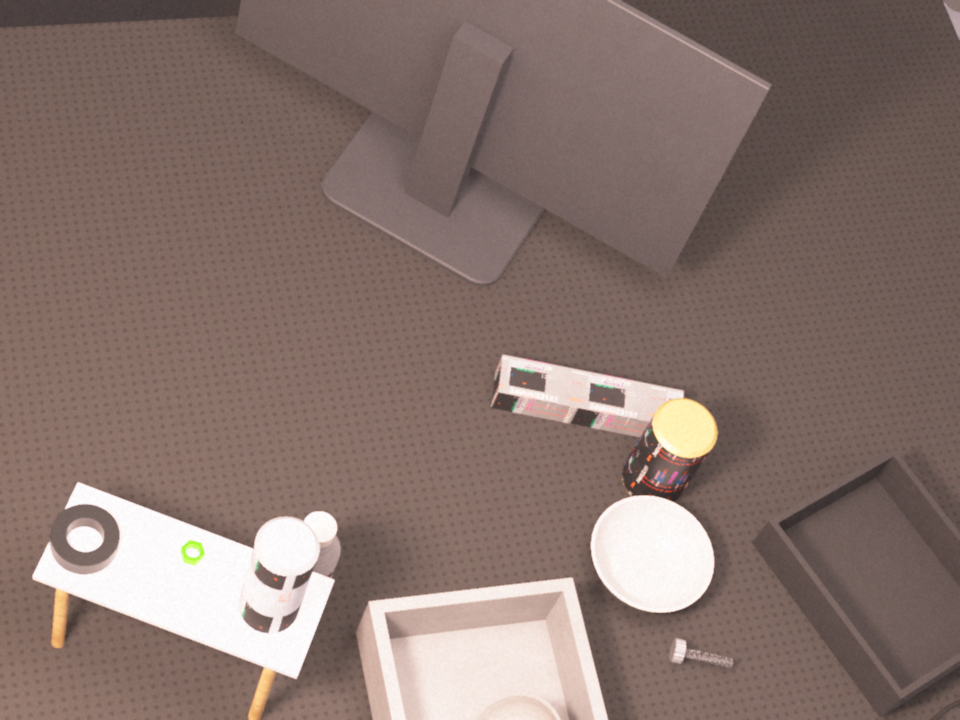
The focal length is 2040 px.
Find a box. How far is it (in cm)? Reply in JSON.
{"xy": [577, 396], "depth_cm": 209.6}
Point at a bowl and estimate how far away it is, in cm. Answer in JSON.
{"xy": [652, 554], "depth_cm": 206.0}
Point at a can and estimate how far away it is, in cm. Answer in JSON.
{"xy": [278, 574], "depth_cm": 166.1}
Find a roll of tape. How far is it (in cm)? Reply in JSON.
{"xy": [83, 558], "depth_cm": 175.0}
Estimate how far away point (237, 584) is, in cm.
178.9
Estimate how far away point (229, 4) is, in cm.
320.4
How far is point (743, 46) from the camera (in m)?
2.43
